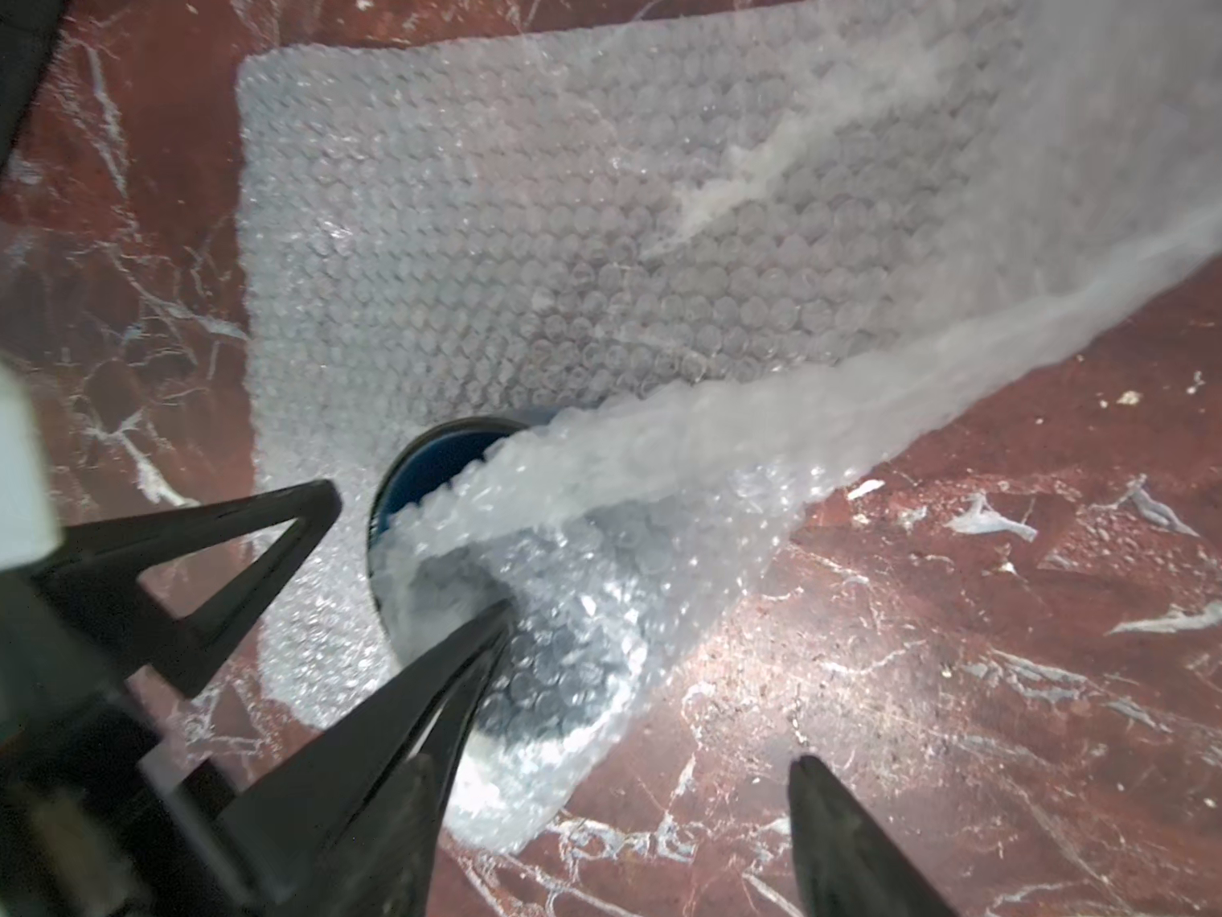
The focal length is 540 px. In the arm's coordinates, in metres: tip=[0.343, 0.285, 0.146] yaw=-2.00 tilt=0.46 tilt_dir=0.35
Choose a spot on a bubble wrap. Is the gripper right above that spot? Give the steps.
Bubble wrap: at (587, 219)
Spot straight below the gripper: (719, 564)
Offset right in the image ≈ -0.055 m
Offset up in the image ≈ 0.125 m
Image right, in the arm's axes = (cos(yaw), sin(yaw)) = (cos(-2.00), sin(-2.00)) = (-0.416, -0.909)
Image up, in the arm's axes = (-sin(yaw), cos(yaw)) = (0.909, -0.416)
Move = offset right × image right + offset up × image up = -0.055 × (-0.416, -0.909) + 0.125 × (0.909, -0.416) = (0.137, -0.002) m
New position = tip + move = (0.343, 0.285) + (0.137, -0.002) = (0.480, 0.283) m
Length of the move = √(0.137² + (-0.002)²) = 0.137 m
Lined up (within 0.02 m)? 0.137 ≥ 0.02, so no
